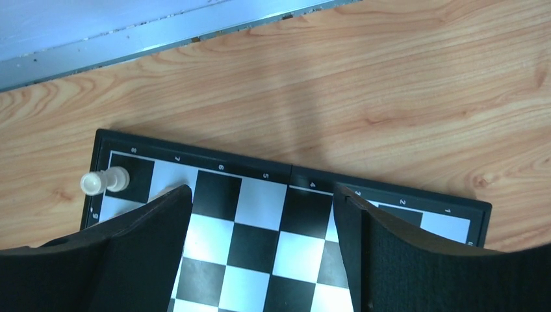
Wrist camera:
Q1. How far off is the point at 275,49 from whoever took this picture? Use a full sentence.
A1. The distance from the camera to the point at 275,49 is 20.7 cm.

Q2. Which is more close to camera, the point at 149,227 or the point at 80,88? Use a full sentence.
A2. For the point at 149,227 versus the point at 80,88, closer to the camera is the point at 149,227.

Q3. Tell me how far into the scene the point at 347,12 sits, measured from the camera. Use a full sentence.
A3. The point at 347,12 appears at a camera distance of 20.4 cm.

Q4. What's the z-distance of the point at 475,134 from the camera? Use a full sentence.
A4. The range from the camera to the point at 475,134 is 20.5 cm.

Q5. What is the depth value of the point at 475,90? Use a full sentence.
A5. The depth of the point at 475,90 is 20.4 cm.

Q6. Quick sanity check: the point at 496,188 more than 40 cm out from the camera? Yes or no?
A6. no

